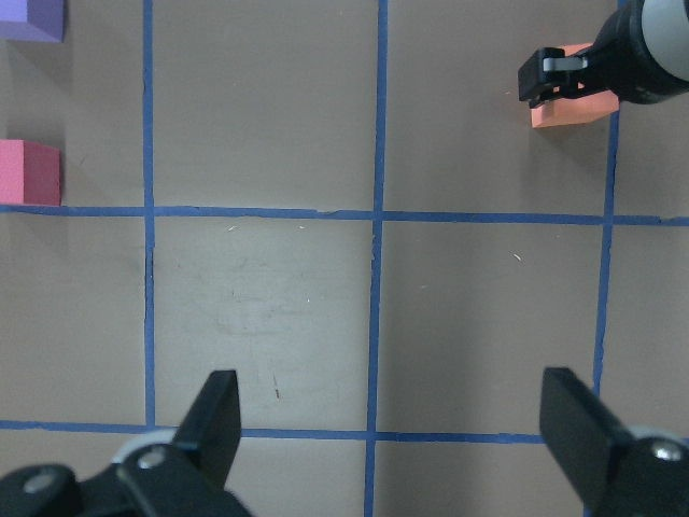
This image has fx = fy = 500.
In the comparison between pixel 550,161 and pixel 134,499, the closer to the camera is pixel 134,499.
The Euclidean distance from pixel 396,479 to pixel 233,276 measures 28.4 cm.
The distance from pixel 176,435 to pixel 134,499 is 2.3 cm.
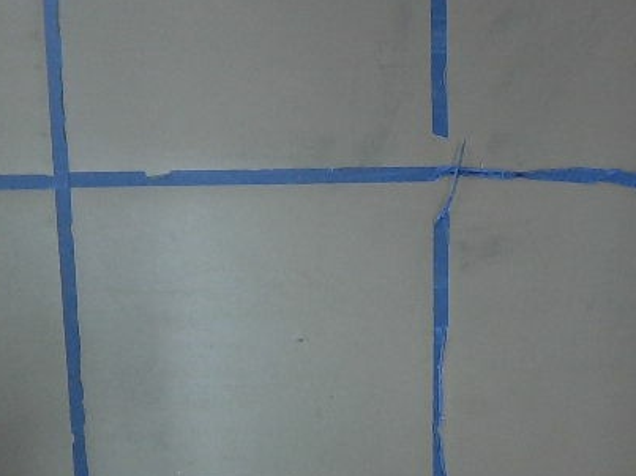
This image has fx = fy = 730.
The Euclidean distance from pixel 30,366 to pixel 18,8 measures 23.2 cm.
The distance from pixel 508,473 to pixel 269,152 is 26.7 cm.
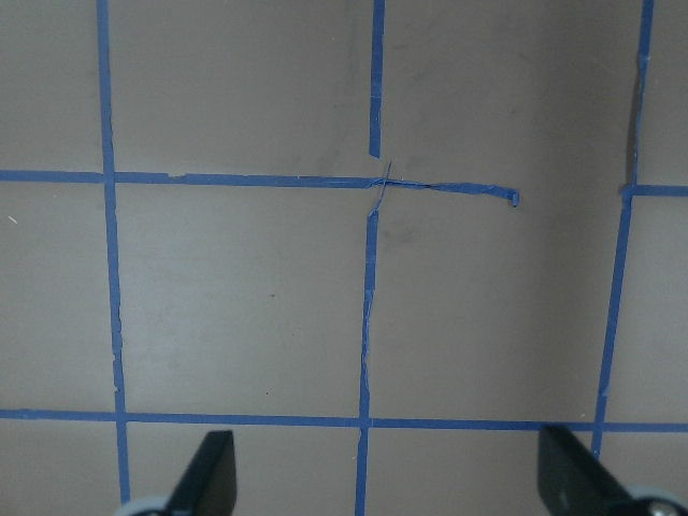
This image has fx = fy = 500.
The Euclidean distance from pixel 660,490 to pixel 325,226 measures 44.3 cm.
The distance from pixel 185,182 to pixel 578,339 is 40.5 cm.
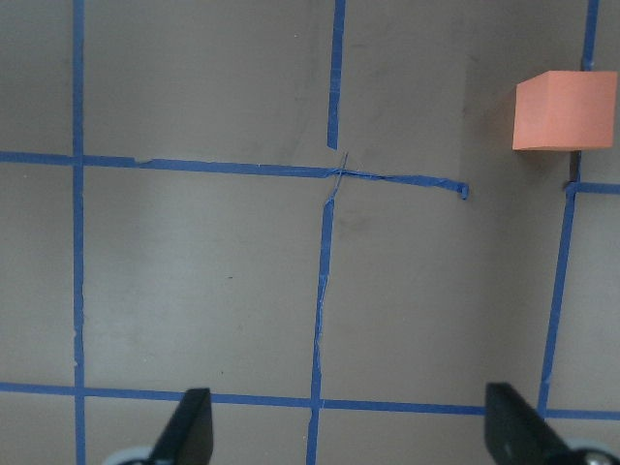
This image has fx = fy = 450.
The Euclidean distance from pixel 580,201 to pixel 478,317 measures 15.2 cm.
The distance from pixel 383,271 to pixel 588,264 is 20.7 cm.
